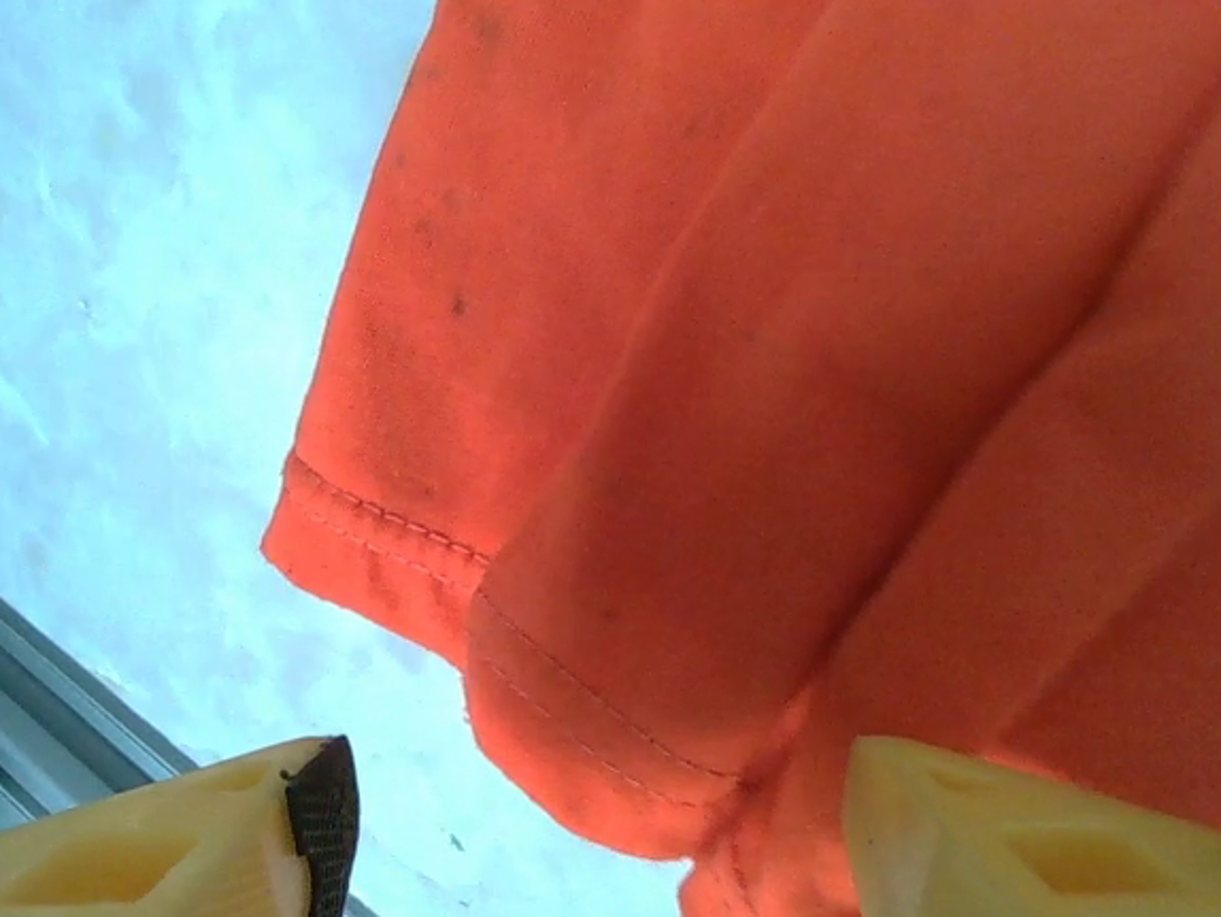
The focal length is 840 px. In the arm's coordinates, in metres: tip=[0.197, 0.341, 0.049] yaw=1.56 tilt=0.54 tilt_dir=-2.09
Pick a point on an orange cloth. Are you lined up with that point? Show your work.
Orange cloth: pixel (803, 315)
Going straight down, the gripper lands at: (653, 719)
Error right in the picture ≈ 0.015 m
Error up in the picture ≈ 0.051 m
Picture right, in the arm's axes = (cos(yaw), sin(yaw)) = (cos(1.56), sin(1.56)) = (0.011, 1.000)
Picture up, in the arm's axes = (-sin(yaw), cos(yaw)) = (-1.000, 0.011)
Move = error right × picture right + error up × picture up = 0.015 × (0.011, 1.000) + 0.051 × (-1.000, 0.011) = (-0.051, 0.016) m
Goal = tip + move = (0.197, 0.341) + (-0.051, 0.016) = (0.146, 0.357) m
Length of the move = √((-0.051)² + 0.016²) = 0.053 m
Lined up (within 0.02 m)? 0.053 ≥ 0.02, so no
